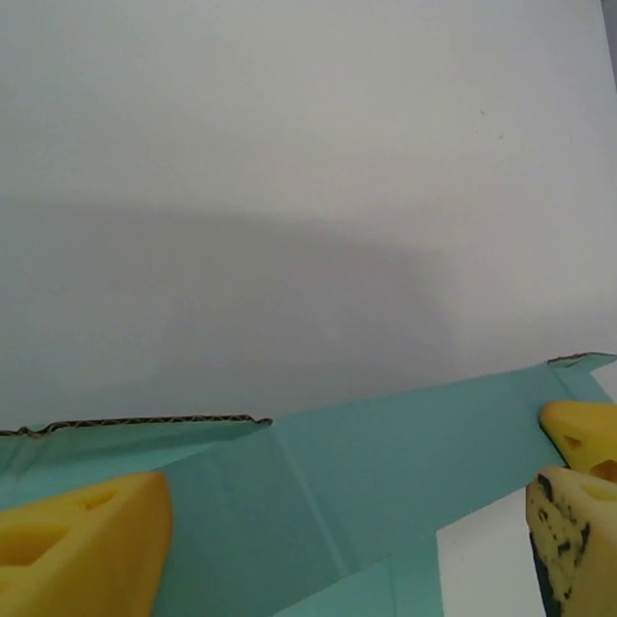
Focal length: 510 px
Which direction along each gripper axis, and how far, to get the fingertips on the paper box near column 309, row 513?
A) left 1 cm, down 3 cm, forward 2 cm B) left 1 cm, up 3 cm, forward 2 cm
A)
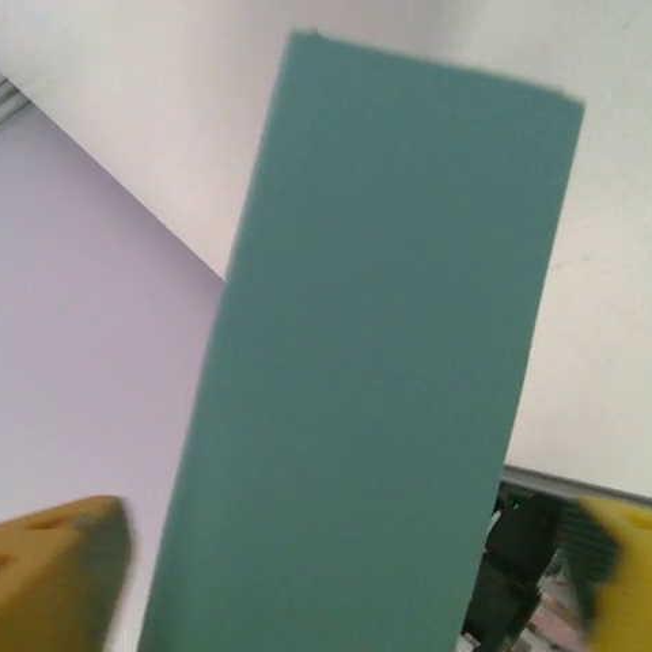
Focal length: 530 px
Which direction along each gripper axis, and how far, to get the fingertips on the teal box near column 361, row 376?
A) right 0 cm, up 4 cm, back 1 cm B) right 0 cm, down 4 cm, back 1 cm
A)
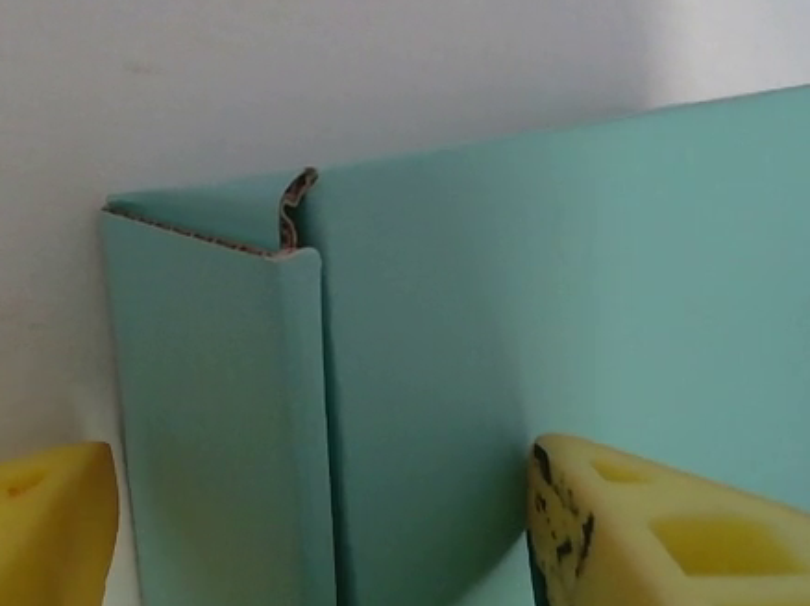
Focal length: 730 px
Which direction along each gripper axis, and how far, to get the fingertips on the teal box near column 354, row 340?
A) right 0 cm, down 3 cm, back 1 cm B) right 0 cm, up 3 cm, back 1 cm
B)
